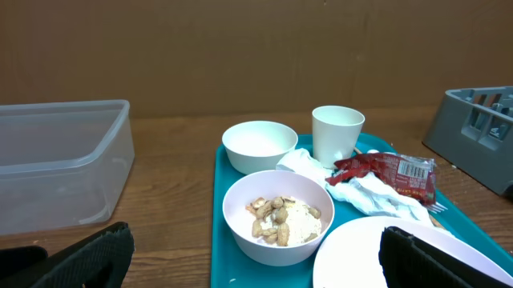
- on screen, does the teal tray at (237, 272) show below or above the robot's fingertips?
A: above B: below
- B
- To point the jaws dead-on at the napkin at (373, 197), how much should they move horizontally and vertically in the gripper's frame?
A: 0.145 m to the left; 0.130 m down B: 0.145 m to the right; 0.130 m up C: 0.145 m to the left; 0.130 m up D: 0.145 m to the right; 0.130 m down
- D
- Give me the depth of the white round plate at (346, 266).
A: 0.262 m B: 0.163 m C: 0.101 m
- A
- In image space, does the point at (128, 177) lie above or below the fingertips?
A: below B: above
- B
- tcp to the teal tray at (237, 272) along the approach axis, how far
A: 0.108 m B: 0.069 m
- A
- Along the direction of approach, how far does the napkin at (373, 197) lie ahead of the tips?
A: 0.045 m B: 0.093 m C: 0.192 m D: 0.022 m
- C
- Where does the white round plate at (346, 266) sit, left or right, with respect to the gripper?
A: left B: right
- B
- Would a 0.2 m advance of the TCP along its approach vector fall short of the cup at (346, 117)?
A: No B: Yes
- B
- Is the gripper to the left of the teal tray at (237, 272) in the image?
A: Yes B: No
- B
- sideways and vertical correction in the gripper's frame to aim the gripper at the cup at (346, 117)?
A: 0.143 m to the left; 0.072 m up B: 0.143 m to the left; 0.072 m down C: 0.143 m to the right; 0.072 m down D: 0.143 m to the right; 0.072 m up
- C
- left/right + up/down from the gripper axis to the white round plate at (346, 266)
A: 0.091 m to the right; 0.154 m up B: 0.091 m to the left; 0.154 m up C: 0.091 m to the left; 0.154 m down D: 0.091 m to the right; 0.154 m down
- D
